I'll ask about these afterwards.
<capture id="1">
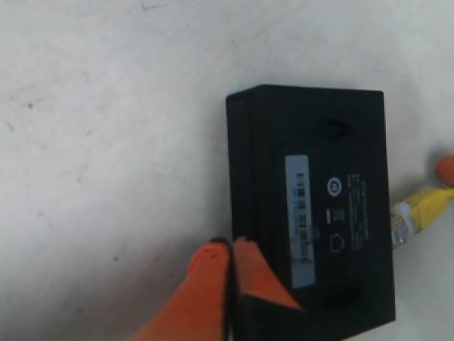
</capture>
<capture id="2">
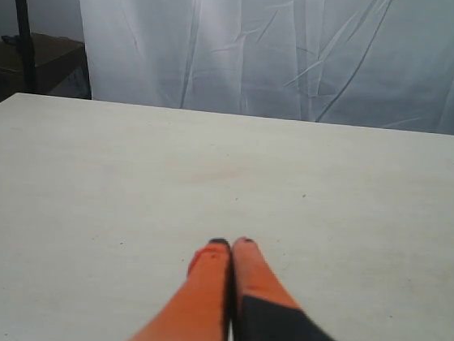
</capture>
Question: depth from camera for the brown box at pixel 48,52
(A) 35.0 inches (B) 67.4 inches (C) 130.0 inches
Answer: A

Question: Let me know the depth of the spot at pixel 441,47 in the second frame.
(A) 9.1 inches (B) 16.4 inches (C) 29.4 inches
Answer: C

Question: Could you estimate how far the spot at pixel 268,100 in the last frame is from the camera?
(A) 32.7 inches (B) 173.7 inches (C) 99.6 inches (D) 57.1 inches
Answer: A

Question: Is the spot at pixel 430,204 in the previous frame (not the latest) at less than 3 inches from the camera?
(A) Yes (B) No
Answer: B

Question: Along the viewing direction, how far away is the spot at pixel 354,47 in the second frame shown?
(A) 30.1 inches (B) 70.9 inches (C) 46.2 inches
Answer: A

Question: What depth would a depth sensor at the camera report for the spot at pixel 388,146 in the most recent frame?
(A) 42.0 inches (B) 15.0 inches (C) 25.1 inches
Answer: C

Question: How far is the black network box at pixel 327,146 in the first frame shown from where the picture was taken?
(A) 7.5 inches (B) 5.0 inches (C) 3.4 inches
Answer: B

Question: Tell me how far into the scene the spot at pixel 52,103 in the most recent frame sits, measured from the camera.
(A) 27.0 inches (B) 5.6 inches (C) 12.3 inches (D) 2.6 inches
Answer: A

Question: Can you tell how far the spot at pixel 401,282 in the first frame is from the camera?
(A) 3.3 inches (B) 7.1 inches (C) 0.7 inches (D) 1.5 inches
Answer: B

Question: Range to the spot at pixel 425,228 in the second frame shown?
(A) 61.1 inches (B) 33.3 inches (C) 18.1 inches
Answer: C

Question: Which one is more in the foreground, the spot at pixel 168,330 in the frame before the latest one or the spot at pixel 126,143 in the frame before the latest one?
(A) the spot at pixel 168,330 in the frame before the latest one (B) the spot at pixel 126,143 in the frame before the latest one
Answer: A

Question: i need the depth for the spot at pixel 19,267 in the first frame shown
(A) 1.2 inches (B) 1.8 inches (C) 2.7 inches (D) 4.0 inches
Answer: D

